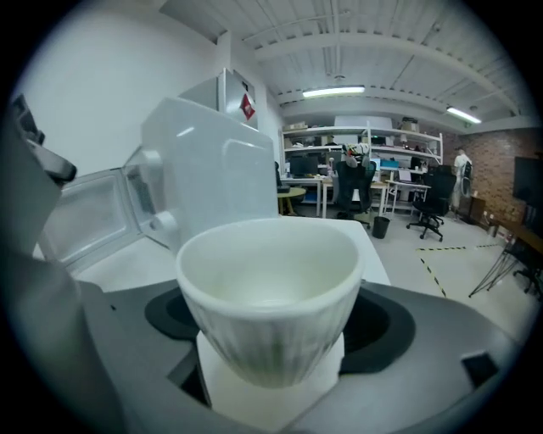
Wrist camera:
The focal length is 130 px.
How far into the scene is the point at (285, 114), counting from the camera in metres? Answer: 3.01 m
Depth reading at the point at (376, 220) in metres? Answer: 1.57 m
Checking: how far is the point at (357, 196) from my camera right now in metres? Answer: 1.53 m
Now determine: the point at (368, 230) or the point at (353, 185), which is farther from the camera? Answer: The point at (368, 230)
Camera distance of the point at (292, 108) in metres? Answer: 2.86 m
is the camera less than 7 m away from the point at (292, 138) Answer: Yep
